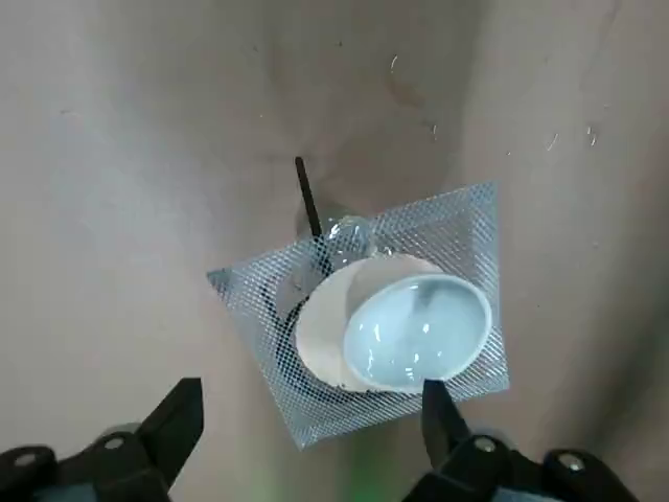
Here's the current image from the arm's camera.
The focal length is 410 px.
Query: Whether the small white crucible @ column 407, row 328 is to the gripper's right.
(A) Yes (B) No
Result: A
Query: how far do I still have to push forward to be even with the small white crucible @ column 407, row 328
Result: 2.3 cm
